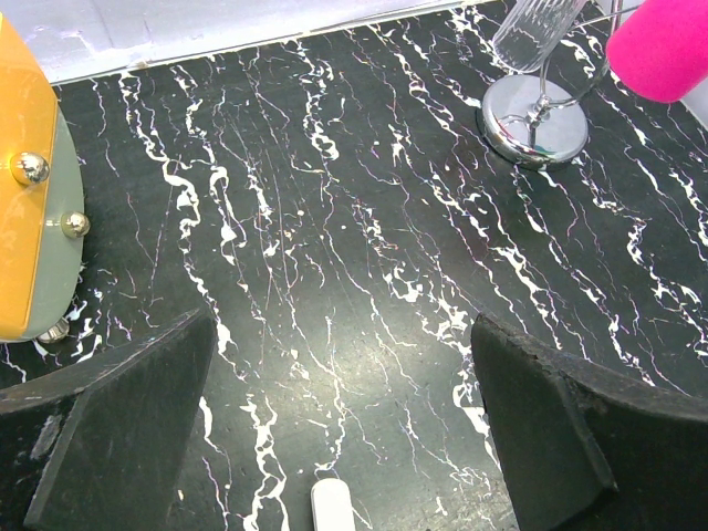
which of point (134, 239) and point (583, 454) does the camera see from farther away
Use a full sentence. Depth comparison of point (134, 239) and point (583, 454): the farther is point (134, 239).
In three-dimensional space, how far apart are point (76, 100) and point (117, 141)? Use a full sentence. A string stretched from point (76, 100) to point (117, 141) would measure 7.8 centimetres.
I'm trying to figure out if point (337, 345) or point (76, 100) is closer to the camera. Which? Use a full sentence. Checking point (337, 345) against point (76, 100), the one with less depth is point (337, 345).
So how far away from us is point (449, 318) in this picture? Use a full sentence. Point (449, 318) has a depth from the camera of 44.3 centimetres.
